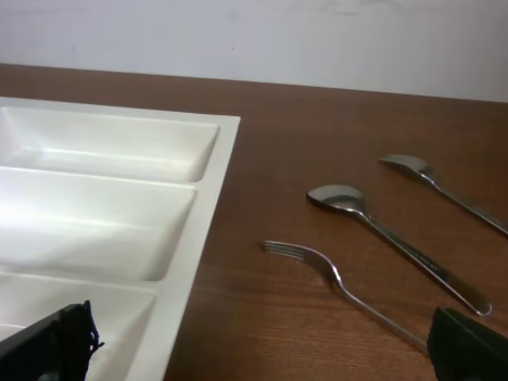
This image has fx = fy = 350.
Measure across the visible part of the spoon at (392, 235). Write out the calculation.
Real span ~ 17.6 cm
Endpoints: (321, 187), (487, 299)
Span in the image = sqrt((487 - 321)**2 + (299 - 187)**2) = 200 px
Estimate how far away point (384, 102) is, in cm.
55.2
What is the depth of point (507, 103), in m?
0.57
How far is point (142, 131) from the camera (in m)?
0.38
